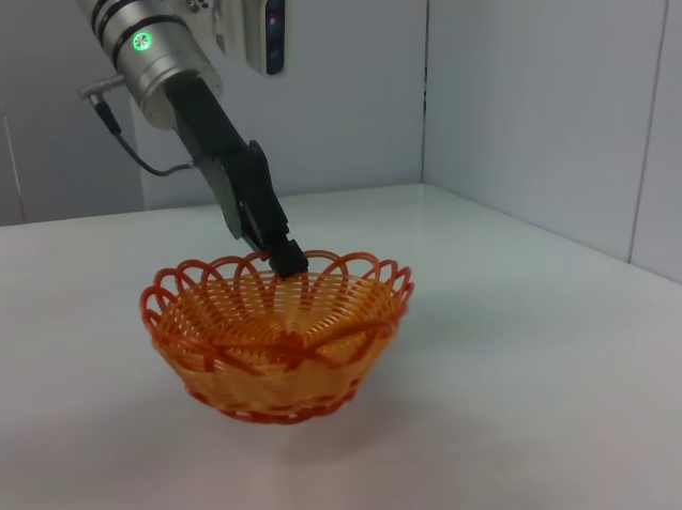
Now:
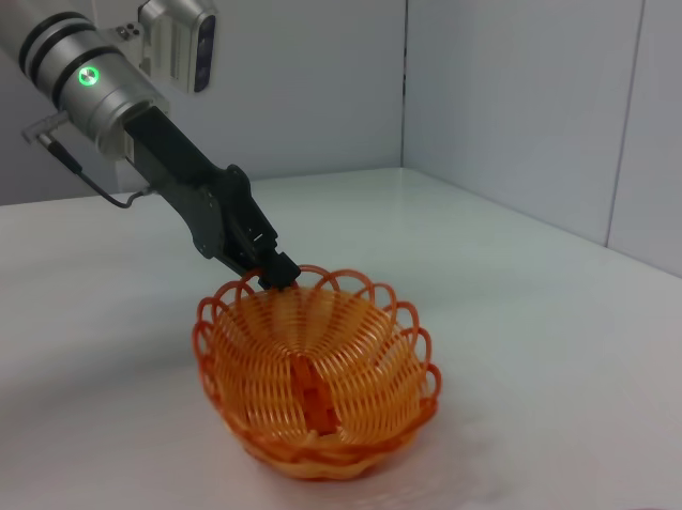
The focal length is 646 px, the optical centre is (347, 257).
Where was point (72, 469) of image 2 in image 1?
[108, 486]
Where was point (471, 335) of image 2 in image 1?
[495, 352]
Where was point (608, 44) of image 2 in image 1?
[628, 61]
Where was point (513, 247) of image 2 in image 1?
[535, 263]
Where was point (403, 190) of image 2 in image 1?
[423, 206]
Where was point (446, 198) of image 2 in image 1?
[467, 213]
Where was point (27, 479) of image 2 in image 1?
[65, 495]
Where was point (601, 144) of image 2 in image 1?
[622, 161]
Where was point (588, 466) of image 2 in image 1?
[616, 484]
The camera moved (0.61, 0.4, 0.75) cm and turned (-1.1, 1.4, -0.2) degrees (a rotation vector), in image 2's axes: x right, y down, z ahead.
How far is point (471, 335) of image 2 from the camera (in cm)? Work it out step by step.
Same point in image 1: (495, 352)
Lens distortion: small
Corrected for the turn = (495, 352) rotated by (1.1, -1.4, 0.2) degrees = (478, 339)
Shift in x = 478 - 471 = 7 px, too small to triangulate
Depth by eye ≈ 45.2 cm
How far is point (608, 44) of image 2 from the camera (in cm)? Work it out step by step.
Same point in image 1: (628, 61)
Lens distortion: small
Corrected for the turn = (628, 61) rotated by (1.1, -1.4, 0.2) degrees = (612, 50)
Shift in y = 50 - 44 = 6 px, too small to triangulate
Depth by eye ≈ 58.9 cm
